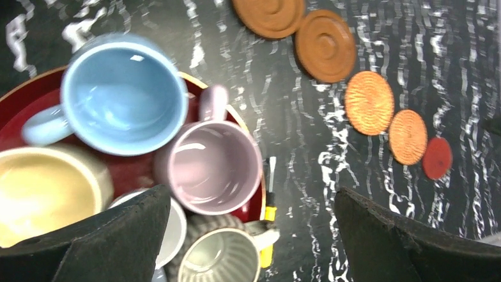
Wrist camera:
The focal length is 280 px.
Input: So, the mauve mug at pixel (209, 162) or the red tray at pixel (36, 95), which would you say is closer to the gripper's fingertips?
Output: mauve mug
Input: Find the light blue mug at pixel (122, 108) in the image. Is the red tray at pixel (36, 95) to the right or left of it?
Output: left
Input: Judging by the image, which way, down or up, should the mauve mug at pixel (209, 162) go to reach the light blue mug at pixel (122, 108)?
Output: up
